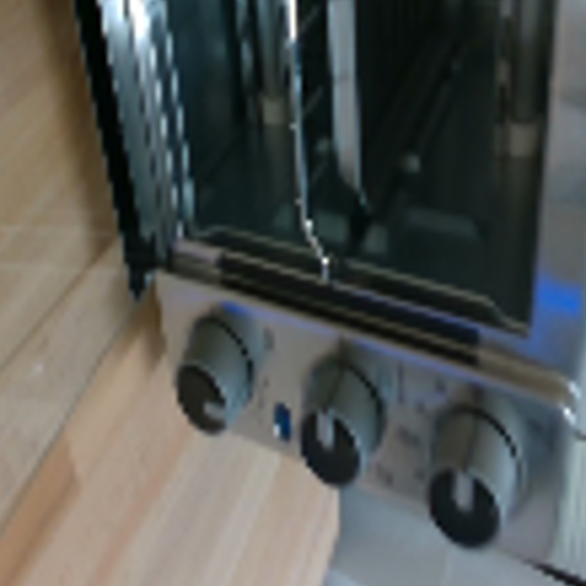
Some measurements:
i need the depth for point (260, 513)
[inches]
21.5 in

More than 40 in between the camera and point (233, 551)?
Nope

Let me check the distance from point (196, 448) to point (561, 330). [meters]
0.248 m

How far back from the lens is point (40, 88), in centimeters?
26.9 cm

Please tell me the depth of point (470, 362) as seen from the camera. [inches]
11.1 in

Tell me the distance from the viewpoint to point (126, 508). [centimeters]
36.9 cm

